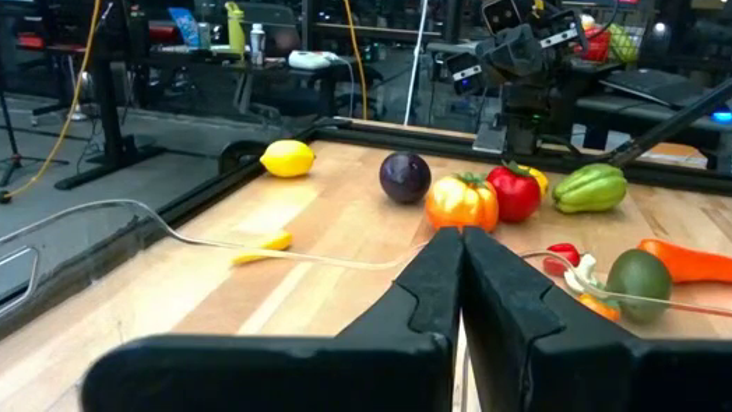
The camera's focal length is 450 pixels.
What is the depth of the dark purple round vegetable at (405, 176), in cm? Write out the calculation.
True span ≈ 6.2 cm
Edge pixels: (405, 152), (405, 203)
Span in the image = 203 − 152 = 51 px
Distance from the camera = focal length × true span / span in the image = 450 × 6.2 / 51 = 54.7 cm
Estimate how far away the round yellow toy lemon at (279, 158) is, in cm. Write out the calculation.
True span ≈ 6.9 cm
Edge pixels: (260, 158), (313, 158)
Span in the image = 313 − 260 = 53 px
Distance from the camera = focal length × true span / span in the image = 450 × 6.9 / 53 = 58.6 cm
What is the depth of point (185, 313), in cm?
34.5
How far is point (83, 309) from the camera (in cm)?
34.1
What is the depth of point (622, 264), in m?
0.393
